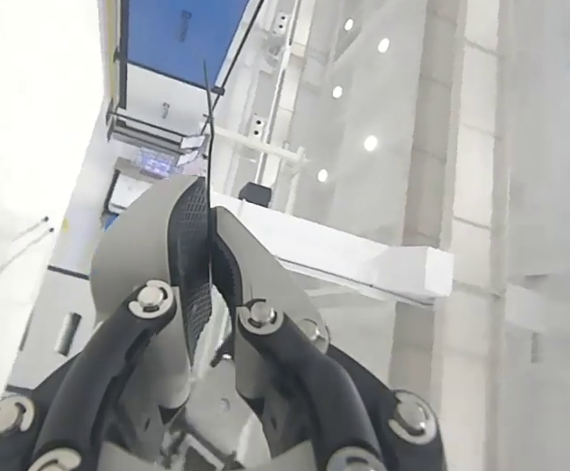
closer to viewer the spot at (x=346, y=209) vs the spot at (x=490, y=399): The spot at (x=490, y=399).
the spot at (x=275, y=227) z-depth: 12.6 feet.
true distance the spot at (x=95, y=184) to the spot at (x=390, y=348): 10.0 feet.
real distance the spot at (x=490, y=399) to the spot at (x=275, y=227): 6.5 feet.
